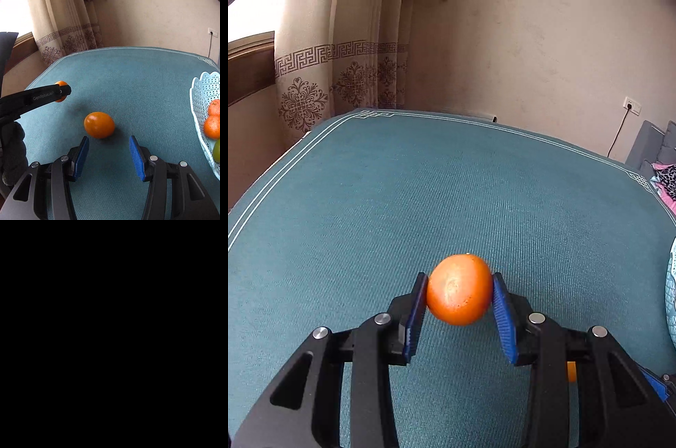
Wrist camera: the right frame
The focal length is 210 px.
Tell me how far it is between the surface at <617, 322> and the teal tablecloth located at <391, 206>. (Unit: centimetres) -> 25.7 cm
Tell me how far it is between the surface at <591, 218> and the surface at <407, 193>. (Unit: centimetres) -> 23.5 cm
Tell me how far it is between the surface at <376, 202> and the surface at <532, 196>. (Unit: centimetres) -> 18.3 cm
Tell me how far it is between the surface at <576, 254> and the surface at <606, 232>. (Unit: centimetres) -> 8.1 cm
